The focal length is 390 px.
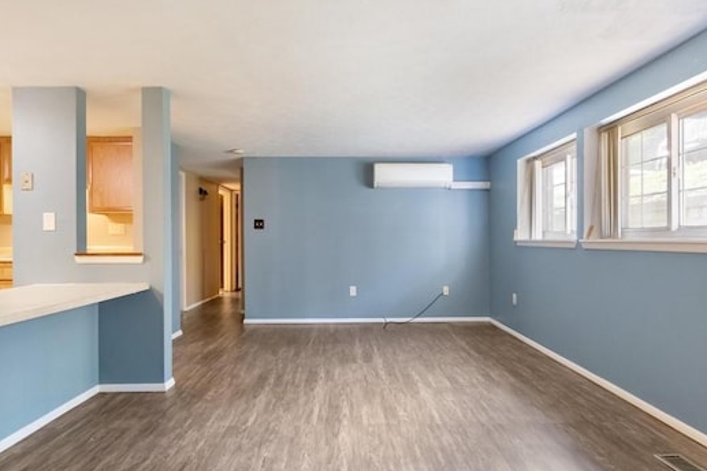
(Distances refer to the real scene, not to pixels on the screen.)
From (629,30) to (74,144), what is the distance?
11.4 ft

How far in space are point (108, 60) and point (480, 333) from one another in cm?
417

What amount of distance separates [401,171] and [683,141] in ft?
9.61

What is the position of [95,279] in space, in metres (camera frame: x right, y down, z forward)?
(-1.83, 0.31, 2.79)

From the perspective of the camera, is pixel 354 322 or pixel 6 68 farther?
pixel 354 322

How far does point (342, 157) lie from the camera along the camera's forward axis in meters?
5.07

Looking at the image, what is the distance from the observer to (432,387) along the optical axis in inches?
112

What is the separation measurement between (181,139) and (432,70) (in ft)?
9.46

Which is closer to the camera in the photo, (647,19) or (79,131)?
(647,19)

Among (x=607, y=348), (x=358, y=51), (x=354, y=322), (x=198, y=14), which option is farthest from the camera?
(x=354, y=322)

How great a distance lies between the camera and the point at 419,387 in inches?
112

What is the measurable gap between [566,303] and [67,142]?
4041 millimetres

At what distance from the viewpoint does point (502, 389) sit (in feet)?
9.04

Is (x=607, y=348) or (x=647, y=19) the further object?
(x=607, y=348)

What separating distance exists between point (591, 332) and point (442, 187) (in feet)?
8.53

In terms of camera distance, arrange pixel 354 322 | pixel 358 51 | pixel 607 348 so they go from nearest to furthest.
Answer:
pixel 358 51
pixel 607 348
pixel 354 322

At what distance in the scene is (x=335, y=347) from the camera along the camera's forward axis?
3.92 m

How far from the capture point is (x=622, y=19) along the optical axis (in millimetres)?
1884

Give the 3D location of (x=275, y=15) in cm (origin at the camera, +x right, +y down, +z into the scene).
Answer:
(-37, -104, 187)

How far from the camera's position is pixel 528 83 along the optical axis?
8.80 feet

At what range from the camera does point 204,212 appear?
274 inches

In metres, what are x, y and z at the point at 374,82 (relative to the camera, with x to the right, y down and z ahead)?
(0.14, -1.04, 2.67)

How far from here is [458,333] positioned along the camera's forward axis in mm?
4433
